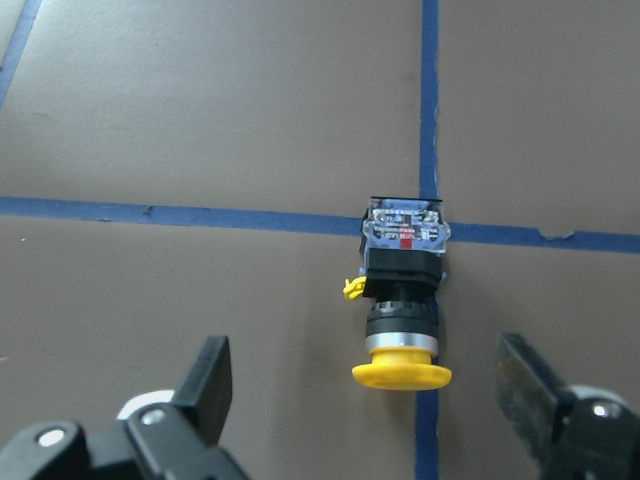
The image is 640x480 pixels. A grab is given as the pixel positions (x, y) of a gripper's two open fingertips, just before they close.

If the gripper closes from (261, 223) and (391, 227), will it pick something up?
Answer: No

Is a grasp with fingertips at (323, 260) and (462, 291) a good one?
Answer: Yes

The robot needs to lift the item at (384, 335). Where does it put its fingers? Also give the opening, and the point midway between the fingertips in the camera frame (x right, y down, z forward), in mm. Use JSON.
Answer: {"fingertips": [[320, 291], [458, 301]], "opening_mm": 62, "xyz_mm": [27, 26, 208]}

